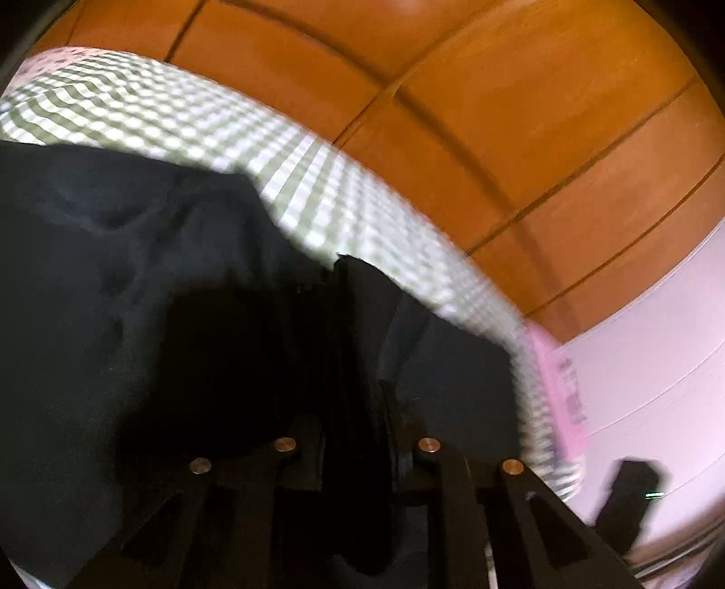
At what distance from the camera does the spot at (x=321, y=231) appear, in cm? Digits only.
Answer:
26.8
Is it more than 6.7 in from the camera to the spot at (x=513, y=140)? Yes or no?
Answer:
yes
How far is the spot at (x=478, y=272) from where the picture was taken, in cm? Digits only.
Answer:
62.6
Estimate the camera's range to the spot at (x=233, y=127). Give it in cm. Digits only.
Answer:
25.5
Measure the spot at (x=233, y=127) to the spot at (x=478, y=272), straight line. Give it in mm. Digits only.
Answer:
590
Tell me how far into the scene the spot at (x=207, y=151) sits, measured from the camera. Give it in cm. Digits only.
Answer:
21.0
